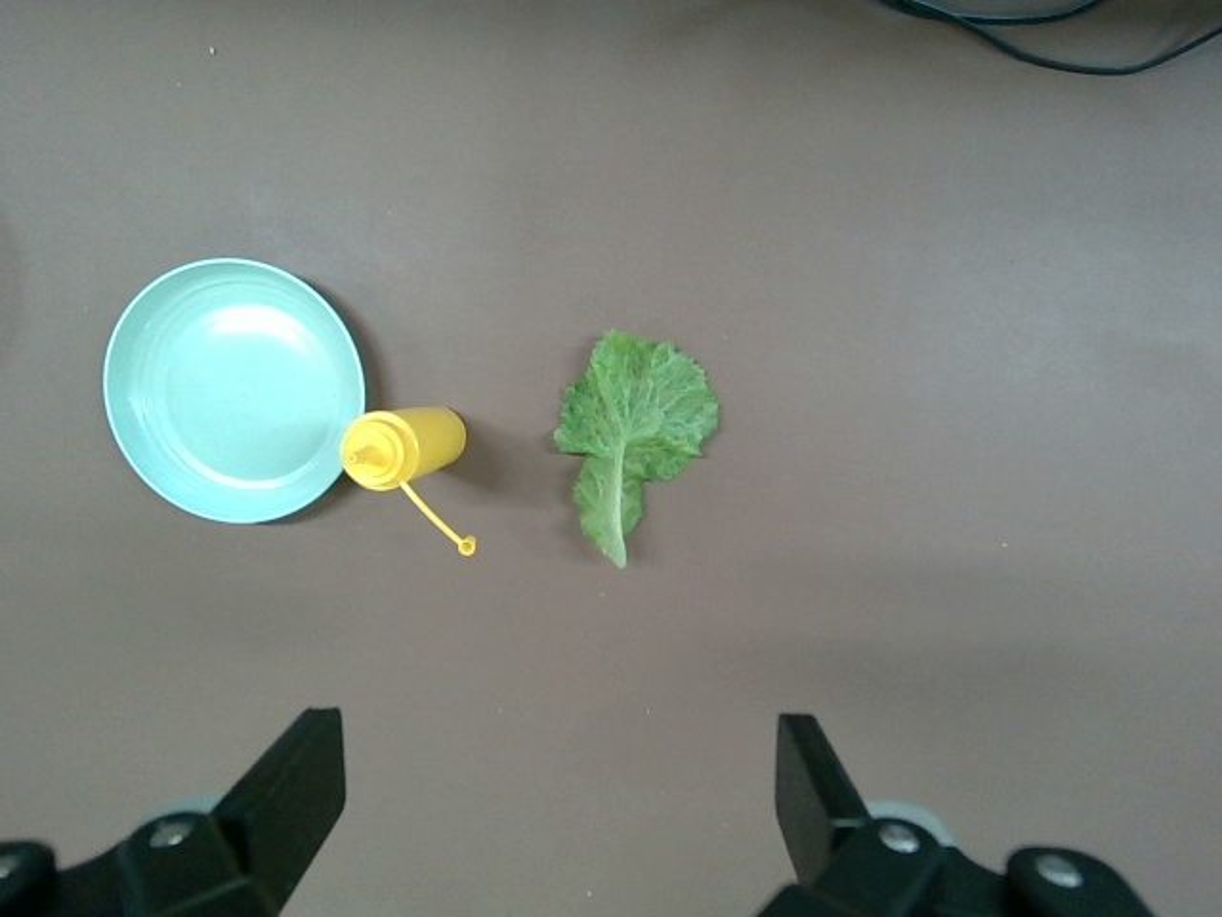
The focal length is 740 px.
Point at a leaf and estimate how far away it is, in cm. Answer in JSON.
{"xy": [638, 411], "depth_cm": 55.4}
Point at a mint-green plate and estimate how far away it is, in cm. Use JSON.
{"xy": [231, 377], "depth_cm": 56.8}
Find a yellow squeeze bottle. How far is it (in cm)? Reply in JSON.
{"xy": [392, 447], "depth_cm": 42.6}
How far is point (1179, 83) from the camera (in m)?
0.540
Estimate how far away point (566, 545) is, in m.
0.586
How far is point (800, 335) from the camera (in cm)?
56.5
